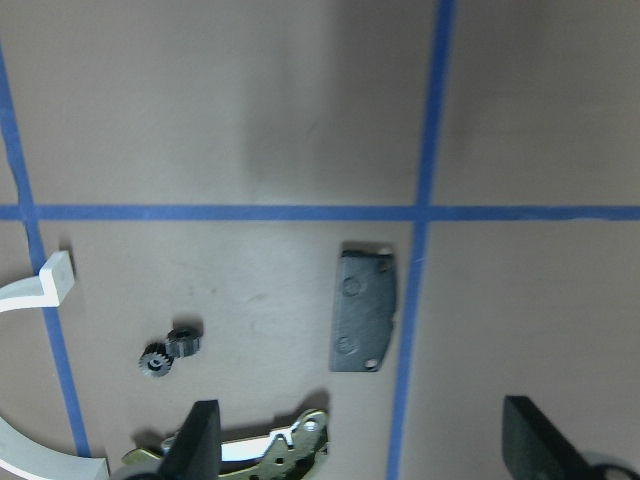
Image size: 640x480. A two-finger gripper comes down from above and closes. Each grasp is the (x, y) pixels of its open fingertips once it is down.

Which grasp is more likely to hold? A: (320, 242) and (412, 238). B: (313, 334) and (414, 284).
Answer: B

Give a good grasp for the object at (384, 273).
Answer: [[317, 311], [409, 311]]

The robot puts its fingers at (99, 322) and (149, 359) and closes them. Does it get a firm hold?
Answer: No

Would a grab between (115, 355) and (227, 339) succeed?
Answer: Yes

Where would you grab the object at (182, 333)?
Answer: [[148, 328], [193, 367]]

